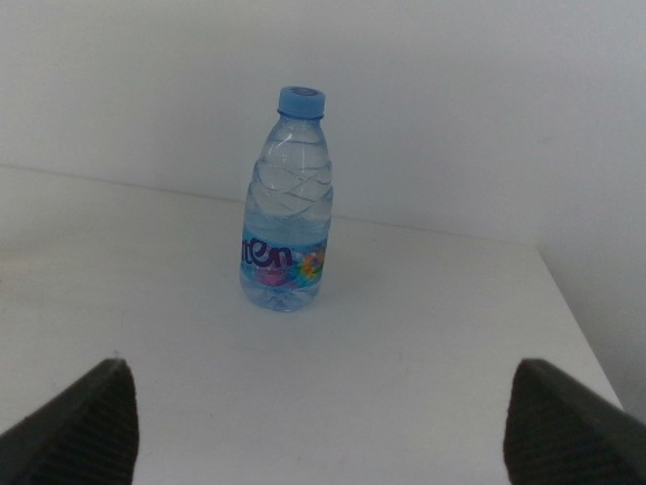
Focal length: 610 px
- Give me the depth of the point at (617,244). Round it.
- About 65 cm
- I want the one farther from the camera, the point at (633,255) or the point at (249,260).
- The point at (633,255)
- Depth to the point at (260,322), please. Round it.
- About 46 cm
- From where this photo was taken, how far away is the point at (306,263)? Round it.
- About 45 cm
